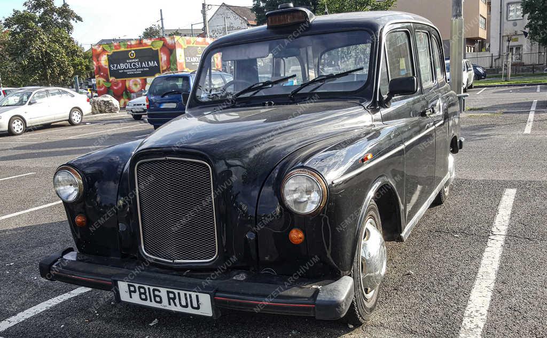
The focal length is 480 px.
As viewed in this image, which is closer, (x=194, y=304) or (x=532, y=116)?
(x=194, y=304)

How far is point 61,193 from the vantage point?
338 cm

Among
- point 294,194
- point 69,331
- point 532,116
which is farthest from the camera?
point 532,116

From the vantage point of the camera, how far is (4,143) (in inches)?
600

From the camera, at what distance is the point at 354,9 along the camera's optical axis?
73.4ft

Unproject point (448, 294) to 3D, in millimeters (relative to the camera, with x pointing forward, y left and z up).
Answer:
(3512, -1276, -913)

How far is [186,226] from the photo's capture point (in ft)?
9.59

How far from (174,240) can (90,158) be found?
3.47 ft

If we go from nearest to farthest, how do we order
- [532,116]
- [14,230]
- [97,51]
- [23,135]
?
[14,230] → [532,116] → [23,135] → [97,51]

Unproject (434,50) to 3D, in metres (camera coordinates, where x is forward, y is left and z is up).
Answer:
(5.21, -1.74, 1.29)

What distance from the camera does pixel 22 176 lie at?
9.31m

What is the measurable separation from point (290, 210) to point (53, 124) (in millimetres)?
21215

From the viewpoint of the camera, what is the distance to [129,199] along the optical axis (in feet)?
10.4

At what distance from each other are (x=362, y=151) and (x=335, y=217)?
563 mm

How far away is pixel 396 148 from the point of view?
3502mm

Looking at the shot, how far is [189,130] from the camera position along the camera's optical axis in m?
3.29

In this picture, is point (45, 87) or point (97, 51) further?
point (97, 51)

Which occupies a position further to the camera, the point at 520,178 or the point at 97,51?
the point at 97,51

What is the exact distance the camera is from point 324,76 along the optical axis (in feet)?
12.8

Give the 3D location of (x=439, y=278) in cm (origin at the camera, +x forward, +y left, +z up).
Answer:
(378, -130, -86)

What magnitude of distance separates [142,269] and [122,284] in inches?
6.1

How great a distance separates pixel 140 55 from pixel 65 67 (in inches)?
159

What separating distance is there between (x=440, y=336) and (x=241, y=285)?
4.27 feet
